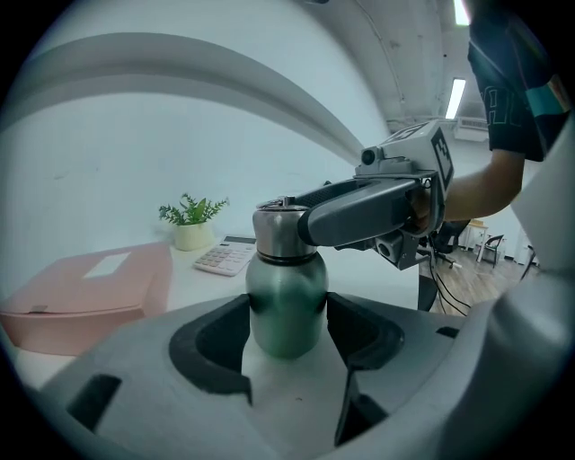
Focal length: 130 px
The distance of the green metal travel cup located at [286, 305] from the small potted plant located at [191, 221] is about 43.5 cm.
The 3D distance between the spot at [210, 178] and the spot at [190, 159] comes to 10.5 cm.
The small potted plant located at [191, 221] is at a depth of 38.1 cm.
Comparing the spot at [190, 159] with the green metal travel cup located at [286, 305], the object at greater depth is the spot at [190, 159].
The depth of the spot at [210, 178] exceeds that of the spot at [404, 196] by 39.3 cm.
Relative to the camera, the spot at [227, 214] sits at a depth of 54.1 cm.
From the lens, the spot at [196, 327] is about 4.3 cm away.
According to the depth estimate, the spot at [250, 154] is 55.6 cm from the camera.
